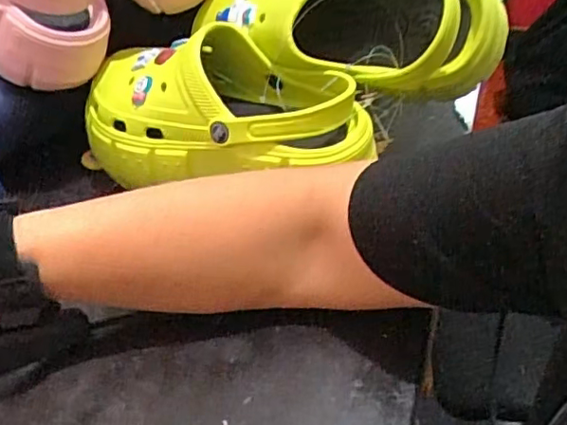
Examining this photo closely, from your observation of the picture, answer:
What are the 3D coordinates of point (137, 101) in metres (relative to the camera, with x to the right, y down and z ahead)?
(-0.113, -0.087, 0.464)

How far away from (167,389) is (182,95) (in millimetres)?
210

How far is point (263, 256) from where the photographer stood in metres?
0.360

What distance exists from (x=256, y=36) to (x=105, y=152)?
0.507ft

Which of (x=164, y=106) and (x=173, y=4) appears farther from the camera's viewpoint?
(x=173, y=4)

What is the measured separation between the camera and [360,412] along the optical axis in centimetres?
33.9

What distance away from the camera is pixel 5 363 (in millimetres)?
362

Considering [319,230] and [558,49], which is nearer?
[319,230]

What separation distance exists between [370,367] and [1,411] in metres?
0.225

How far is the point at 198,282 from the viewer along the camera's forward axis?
0.361m

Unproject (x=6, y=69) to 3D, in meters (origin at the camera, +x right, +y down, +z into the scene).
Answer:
(-0.223, -0.115, 0.477)

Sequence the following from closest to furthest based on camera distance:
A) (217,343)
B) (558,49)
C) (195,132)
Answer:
1. (217,343)
2. (195,132)
3. (558,49)

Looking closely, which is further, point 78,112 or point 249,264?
point 78,112

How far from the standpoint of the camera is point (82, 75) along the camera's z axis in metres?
0.494

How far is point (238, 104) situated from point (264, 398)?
0.255 meters

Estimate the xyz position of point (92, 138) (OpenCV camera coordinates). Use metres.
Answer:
(-0.160, -0.061, 0.498)

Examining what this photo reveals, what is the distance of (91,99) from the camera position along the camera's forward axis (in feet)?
1.655

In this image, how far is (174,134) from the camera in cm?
45.4

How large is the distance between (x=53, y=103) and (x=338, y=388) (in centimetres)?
34.0

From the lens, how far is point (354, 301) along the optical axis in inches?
14.69

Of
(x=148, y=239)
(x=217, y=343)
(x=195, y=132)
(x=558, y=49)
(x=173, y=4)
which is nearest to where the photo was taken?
(x=148, y=239)

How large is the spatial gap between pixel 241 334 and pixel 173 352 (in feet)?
0.145

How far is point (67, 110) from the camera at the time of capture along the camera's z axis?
517mm
